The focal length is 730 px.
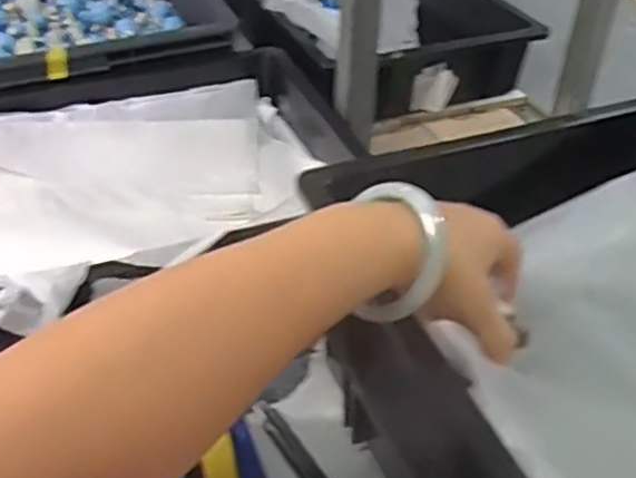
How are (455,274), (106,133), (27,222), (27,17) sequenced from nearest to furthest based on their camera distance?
(455,274), (27,222), (106,133), (27,17)

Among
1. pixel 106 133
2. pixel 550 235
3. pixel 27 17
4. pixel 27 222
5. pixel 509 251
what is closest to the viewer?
pixel 509 251

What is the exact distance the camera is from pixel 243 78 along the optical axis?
793 mm

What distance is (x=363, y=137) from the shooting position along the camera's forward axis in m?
0.715

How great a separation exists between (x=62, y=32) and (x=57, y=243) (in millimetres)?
329

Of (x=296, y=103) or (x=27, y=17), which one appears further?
(x=27, y=17)

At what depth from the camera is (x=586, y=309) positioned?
479mm

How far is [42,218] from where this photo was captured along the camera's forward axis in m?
0.652

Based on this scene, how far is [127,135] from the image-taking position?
72.9 cm

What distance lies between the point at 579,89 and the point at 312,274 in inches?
24.14

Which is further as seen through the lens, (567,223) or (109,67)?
(109,67)

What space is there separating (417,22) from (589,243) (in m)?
0.617

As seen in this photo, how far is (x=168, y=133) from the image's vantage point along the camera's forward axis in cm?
73.9

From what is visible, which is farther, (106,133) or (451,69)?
(451,69)

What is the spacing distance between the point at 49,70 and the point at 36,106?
0.126 ft

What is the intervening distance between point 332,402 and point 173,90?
1.298 ft

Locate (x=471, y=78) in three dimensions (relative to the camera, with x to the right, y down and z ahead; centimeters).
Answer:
(18.2, -19.0, 85.3)

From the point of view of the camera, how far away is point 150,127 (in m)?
0.743

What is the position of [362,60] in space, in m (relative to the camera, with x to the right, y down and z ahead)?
(0.041, -0.164, 0.662)

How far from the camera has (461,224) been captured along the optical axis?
357mm

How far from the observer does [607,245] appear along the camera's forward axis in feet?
1.678

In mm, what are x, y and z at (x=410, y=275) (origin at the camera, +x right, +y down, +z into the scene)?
(42, 17, 332)

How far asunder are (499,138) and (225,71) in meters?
0.388
